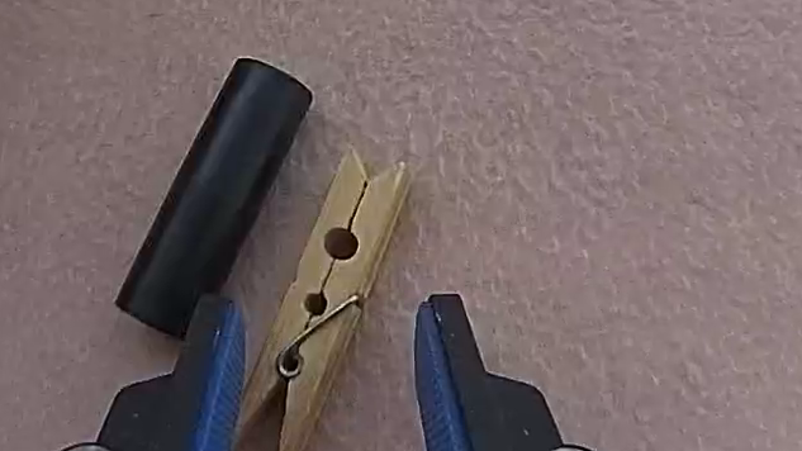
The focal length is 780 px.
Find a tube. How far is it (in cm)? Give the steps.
Pixel: (217, 194)
Opposite edges: (152, 328), (279, 69)
Span in pixels = sqrt((279 - 152)^2 + (328 - 69)^2) = 288 px
True span: about 5.2 cm
Depth = focal length * true span / span in pixels = 780 * 5.2 / 288 = 14.1 cm
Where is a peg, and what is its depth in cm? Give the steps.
Pixel: (326, 314)
Opposite edges: (282, 298), (358, 330)
Span in pixels = sqrt((358 - 282)^2 + (330 - 298)^2) = 82 px
True span: about 1.4 cm
Depth = focal length * true span / span in pixels = 780 * 1.4 / 82 = 13.3 cm
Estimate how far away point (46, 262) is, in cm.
15.4
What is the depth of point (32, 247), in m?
0.156
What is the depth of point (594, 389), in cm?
12.6
